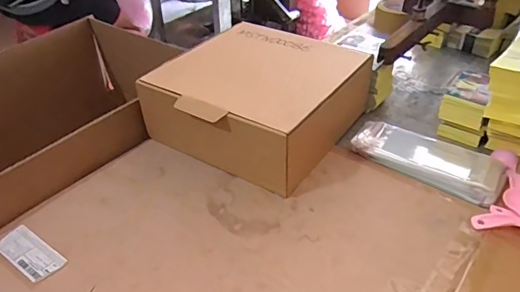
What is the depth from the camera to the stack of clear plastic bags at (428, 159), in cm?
60.3
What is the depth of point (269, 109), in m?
0.593
